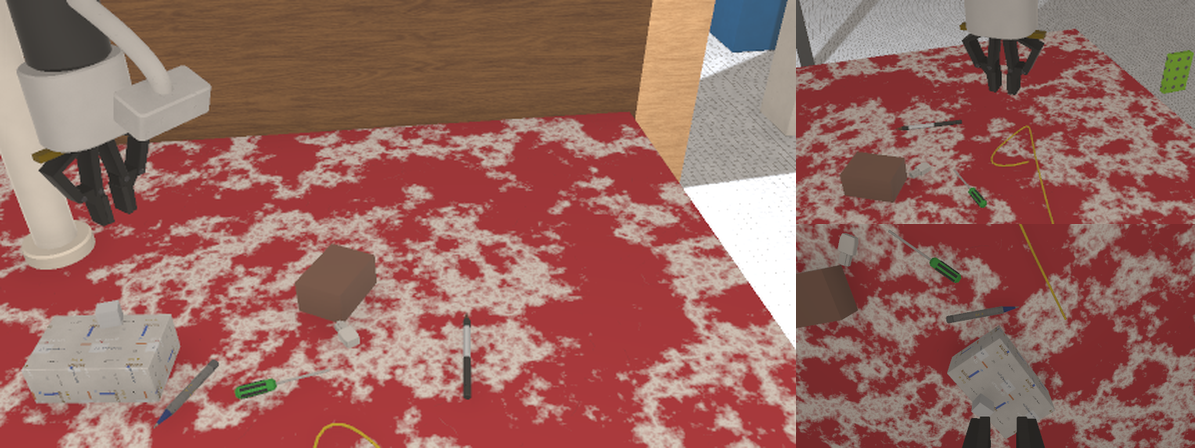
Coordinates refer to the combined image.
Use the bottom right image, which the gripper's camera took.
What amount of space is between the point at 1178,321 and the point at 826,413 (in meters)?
0.54

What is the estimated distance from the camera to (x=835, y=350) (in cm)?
38.6

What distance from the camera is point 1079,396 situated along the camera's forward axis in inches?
16.46

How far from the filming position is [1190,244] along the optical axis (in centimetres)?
33.8

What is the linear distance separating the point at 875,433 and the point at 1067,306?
1.172ft

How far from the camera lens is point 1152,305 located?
14.42 inches

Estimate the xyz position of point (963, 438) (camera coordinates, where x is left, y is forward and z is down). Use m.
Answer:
(0.052, 0.445, 0.167)

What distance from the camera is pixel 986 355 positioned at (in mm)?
337

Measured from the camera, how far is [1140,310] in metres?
0.37

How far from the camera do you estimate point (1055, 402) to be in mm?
422

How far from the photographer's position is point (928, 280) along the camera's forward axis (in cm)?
35.2

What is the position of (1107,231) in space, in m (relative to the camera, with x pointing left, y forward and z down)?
(-0.138, 0.332, -0.129)

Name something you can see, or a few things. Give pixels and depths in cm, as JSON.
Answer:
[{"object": "box", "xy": [1001, 380], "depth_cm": 35.0}, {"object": "screwdriver", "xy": [935, 263], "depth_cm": 33.2}, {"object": "pen", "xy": [979, 314], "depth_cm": 35.9}, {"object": "block", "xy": [982, 406], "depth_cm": 33.9}, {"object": "plug", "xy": [847, 248], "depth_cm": 32.5}]
